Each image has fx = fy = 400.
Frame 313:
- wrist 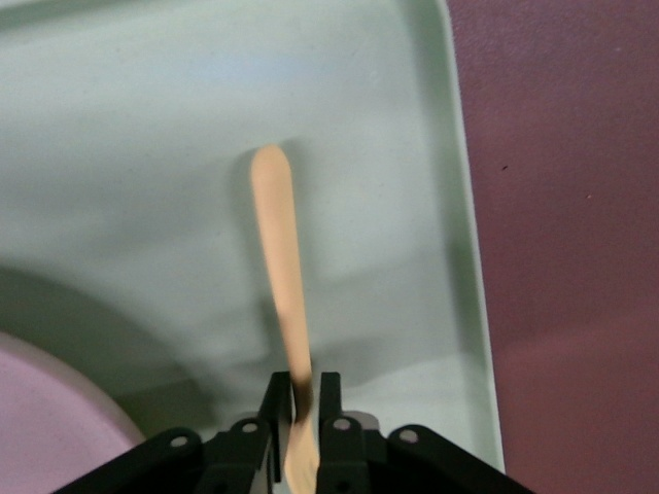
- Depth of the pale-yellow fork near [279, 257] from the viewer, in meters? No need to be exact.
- Depth: 0.14 meters.
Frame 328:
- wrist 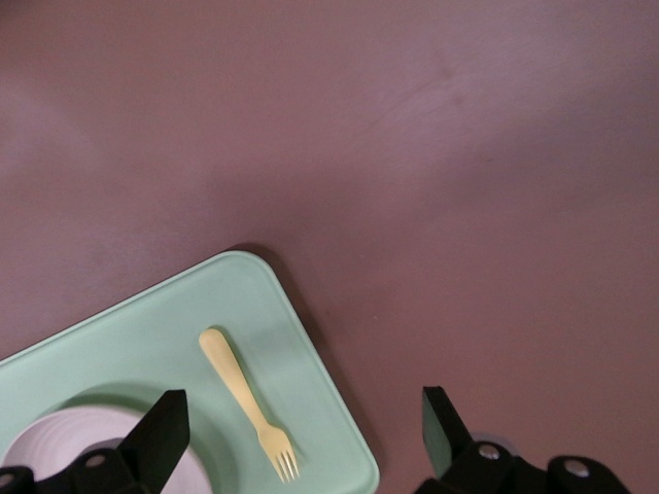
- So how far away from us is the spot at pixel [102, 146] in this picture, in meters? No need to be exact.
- It's 0.32 meters away.
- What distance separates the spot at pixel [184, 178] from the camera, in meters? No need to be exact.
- Roughly 0.32 meters.
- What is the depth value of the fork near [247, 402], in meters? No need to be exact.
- The fork near [247, 402] sits about 0.36 meters away.
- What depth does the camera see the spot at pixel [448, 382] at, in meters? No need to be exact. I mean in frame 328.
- About 0.35 meters from the camera.
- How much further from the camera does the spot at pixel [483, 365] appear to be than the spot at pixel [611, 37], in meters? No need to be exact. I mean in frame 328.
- My estimate is 0.06 meters.
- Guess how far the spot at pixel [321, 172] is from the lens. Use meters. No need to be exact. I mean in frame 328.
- That's 0.32 meters.
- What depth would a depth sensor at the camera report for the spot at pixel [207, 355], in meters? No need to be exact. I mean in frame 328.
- Close to 0.35 meters.
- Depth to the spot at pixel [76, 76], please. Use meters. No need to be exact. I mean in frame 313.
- Maybe 0.13 meters.
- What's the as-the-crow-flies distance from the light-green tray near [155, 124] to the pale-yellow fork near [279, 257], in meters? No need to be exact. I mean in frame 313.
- Around 0.06 meters.
